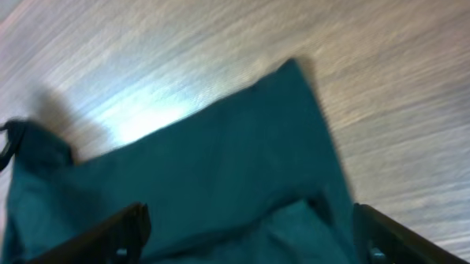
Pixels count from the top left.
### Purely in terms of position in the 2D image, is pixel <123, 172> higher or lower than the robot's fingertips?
Higher.

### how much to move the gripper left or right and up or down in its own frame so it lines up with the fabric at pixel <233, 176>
Left 1.9 cm, down 10.3 cm.

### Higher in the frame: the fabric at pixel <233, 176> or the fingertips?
The fabric at pixel <233, 176>.

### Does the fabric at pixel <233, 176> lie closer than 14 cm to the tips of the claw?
No.

